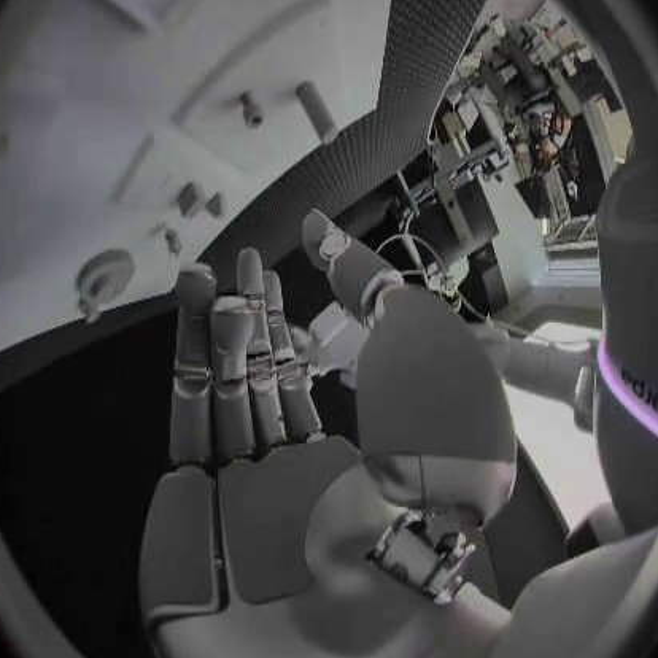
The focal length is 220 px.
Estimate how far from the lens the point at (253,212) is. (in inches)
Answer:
11.6in
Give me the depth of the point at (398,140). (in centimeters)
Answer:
34.4cm
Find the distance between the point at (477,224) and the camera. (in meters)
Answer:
1.012m
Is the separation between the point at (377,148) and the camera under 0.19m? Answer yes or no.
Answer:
No
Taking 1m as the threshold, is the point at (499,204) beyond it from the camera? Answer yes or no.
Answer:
Yes
